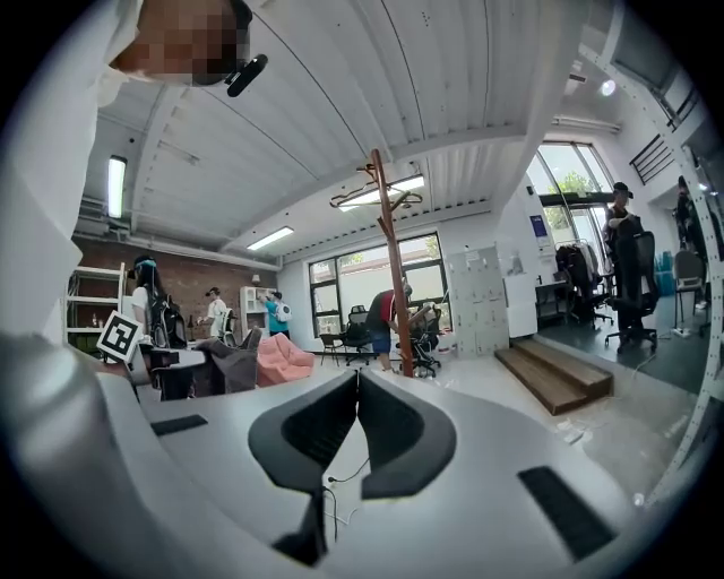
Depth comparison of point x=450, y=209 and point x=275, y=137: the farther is point x=450, y=209.
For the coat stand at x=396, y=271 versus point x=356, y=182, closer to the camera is the coat stand at x=396, y=271.
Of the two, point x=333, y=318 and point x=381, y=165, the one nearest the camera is point x=381, y=165.
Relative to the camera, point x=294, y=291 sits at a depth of 4.66 m.
